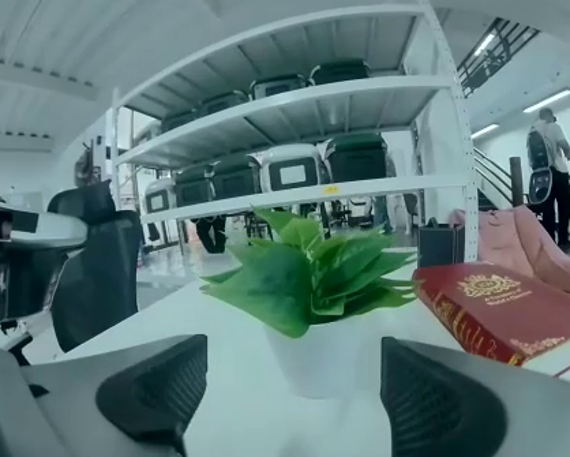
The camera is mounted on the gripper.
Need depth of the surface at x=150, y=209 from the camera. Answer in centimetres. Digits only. 134.2
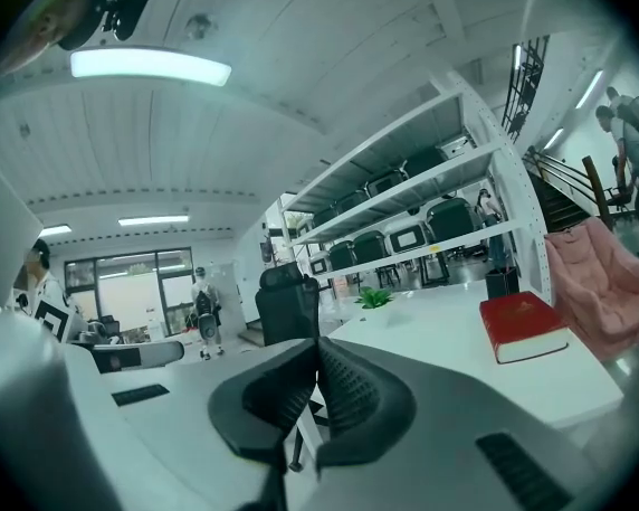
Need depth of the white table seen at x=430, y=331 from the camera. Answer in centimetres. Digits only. 48.6
